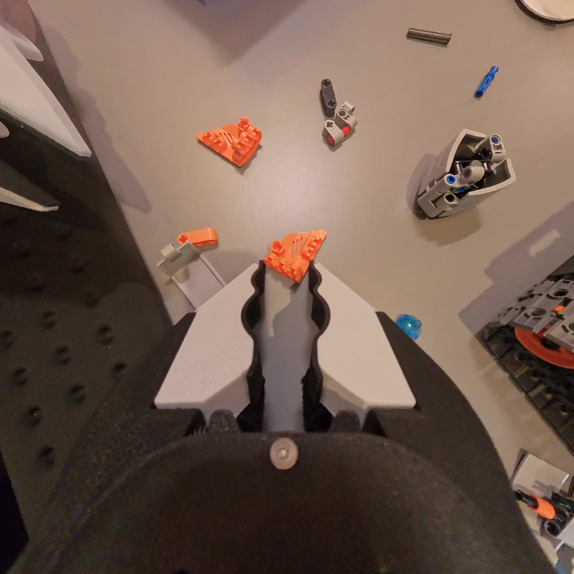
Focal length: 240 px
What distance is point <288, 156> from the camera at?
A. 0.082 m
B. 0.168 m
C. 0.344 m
B. 0.168 m
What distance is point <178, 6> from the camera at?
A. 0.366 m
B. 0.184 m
B. 0.184 m
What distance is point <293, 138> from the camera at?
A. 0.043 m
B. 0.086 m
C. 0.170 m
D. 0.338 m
C. 0.170 m
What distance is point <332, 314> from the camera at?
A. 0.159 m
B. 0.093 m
B. 0.093 m
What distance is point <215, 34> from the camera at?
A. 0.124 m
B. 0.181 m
B. 0.181 m
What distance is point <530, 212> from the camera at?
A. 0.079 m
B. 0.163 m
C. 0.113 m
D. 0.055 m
B. 0.163 m
